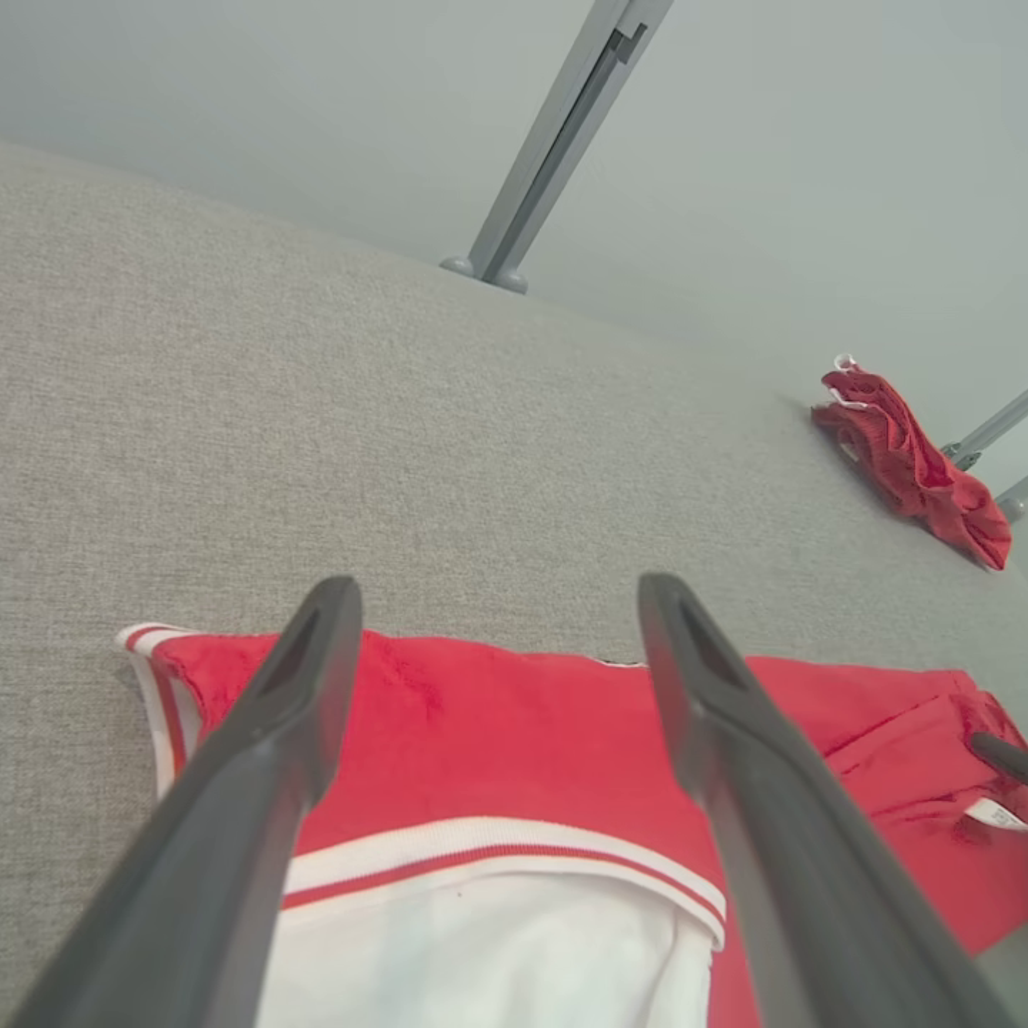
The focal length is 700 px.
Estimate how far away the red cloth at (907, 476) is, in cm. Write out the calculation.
Physical span ~ 5.1 cm
Edge pixels: (883, 499), (937, 449)
Span in the image = sqrt((937 - 883)**2 + (499 - 449)**2) = 74 px
Depth = focal length * physical span / span in the image = 700 * 5.1 / 74 = 48.2 cm
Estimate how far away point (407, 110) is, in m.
0.60
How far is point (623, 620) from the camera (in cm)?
29.7
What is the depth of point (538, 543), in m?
0.30
